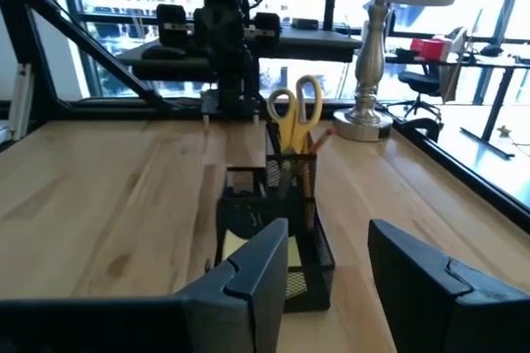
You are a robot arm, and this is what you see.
Is the yellow-handled scissors less than 40 cm from where the fingers end? Yes or no?
=> yes
How far forward, along the gripper's axis, is the organizer seen at [249, 209] from the tips of the jaws? Tell me briefly.
=> 20.6 cm.
Tell me which way, left or right, the TCP should go for the organizer seen at [249, 209]. Tell me briefly.
=> Going by the photo, left.
